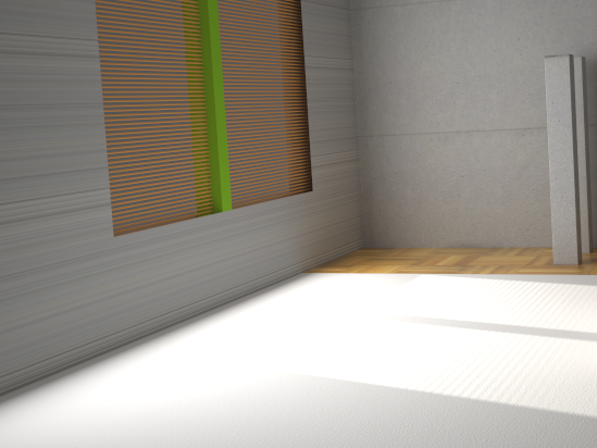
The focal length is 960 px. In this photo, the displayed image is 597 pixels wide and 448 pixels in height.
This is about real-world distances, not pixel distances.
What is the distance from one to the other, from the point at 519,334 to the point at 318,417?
168cm

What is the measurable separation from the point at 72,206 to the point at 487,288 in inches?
118

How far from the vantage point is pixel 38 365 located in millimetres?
5310

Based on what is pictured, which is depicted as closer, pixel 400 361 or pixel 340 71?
pixel 400 361

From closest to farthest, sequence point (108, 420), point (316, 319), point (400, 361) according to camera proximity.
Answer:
point (108, 420) < point (400, 361) < point (316, 319)

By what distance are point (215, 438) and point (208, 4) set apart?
3.69 m

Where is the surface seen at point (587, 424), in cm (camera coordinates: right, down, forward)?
(118, 82, 387)

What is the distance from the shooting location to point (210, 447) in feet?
13.2

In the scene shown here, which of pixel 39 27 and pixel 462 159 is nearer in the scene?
pixel 39 27

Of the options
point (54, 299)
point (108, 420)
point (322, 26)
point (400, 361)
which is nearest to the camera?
point (108, 420)

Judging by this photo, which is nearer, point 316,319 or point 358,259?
point 316,319

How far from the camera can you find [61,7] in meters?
5.47

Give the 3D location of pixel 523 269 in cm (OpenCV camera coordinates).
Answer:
(180, 36, 758)

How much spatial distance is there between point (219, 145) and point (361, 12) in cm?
283

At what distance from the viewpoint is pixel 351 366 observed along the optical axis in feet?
16.6

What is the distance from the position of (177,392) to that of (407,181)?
4.72 m

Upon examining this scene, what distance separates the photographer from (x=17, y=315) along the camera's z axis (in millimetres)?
5173

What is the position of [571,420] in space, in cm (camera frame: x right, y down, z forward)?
(113, 82, 394)

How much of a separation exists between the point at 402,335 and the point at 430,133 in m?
3.68

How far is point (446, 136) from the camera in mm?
8903

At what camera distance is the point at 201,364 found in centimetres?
537

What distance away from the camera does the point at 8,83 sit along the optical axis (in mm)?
5105

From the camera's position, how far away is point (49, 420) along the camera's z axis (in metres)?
4.58
